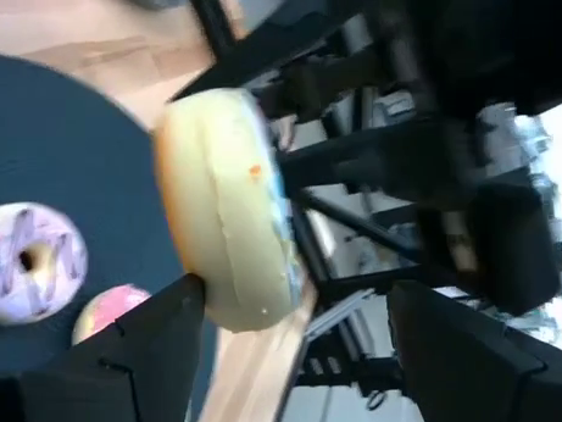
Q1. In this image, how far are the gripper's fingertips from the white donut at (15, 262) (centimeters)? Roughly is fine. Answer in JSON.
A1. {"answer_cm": 23}

